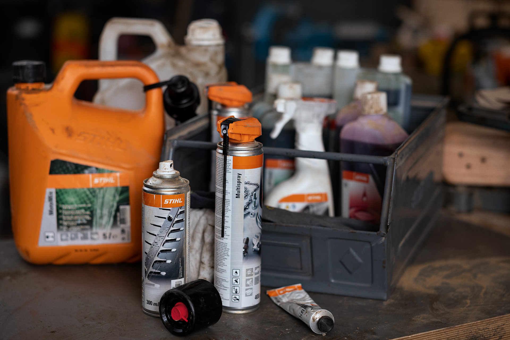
Operator: Find the distance between the grey metal crate near (343, 241) and the camera. (in m) Digits only.
Robot: 1.18
Operator: Find the depth of the white plastic jerry can near (164, 58). (in m) Digits only.
Robot: 1.49
Operator: How far is the white cloth rag from where the picture was taken, in m? Digits only.
Robot: 1.20
Operator: Next, the distance between the grey metal crate near (343, 241) and the pink liquid bottle near (368, 144). (in m) Digits only.
Robot: 0.20
Operator: distance from the white cloth rag near (201, 245) to the orange stihl fuel canister near (79, 164), in m? Digits only.
Robot: 0.23
Operator: Looking at this photo, what's the depth of the pink liquid bottle near (368, 144), in m? Digits only.
Robot: 1.31
Operator: What distance separates the orange stihl fuel canister from the camera, in m? Digits only.
Robot: 1.24
